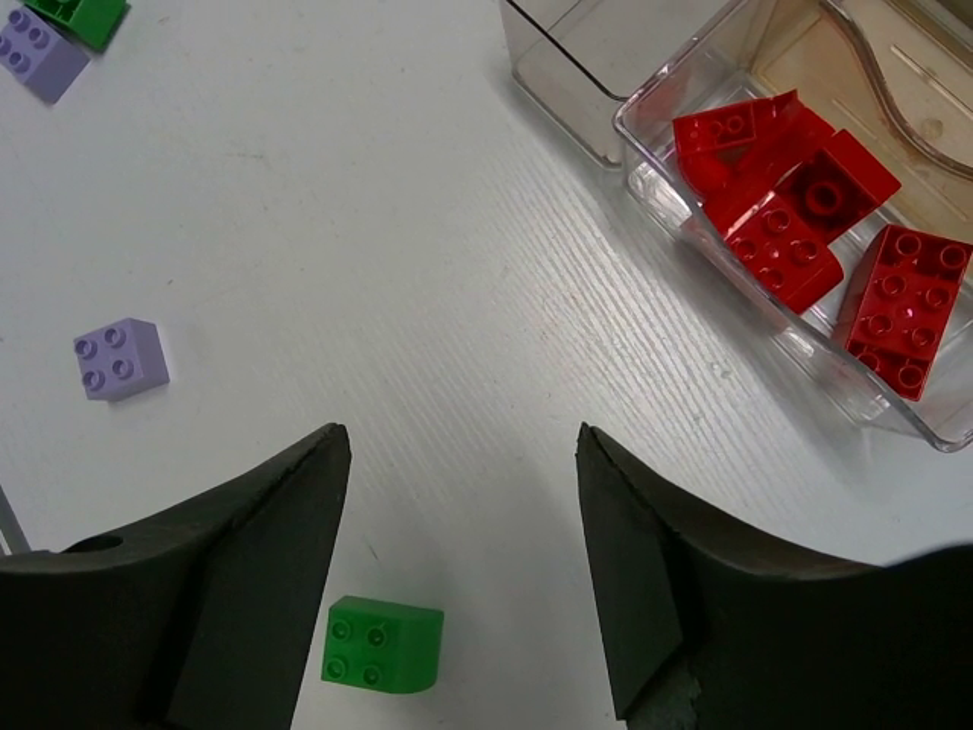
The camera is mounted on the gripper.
When the small green brick seen at 382,644 is pulled away from the red legos seen at 791,228, which side of the small green brick seen at 382,644 goes last, right or left?
right
In which direction, leftward or rightward from the camera, would a sideways sweep of the red legos seen at 791,228 bring it into contact with the small green brick seen at 382,644?
leftward
If this image loads line by line from the bottom up, which of the red legos seen at 791,228 or the small green brick seen at 382,644 appears on screen first?
the small green brick
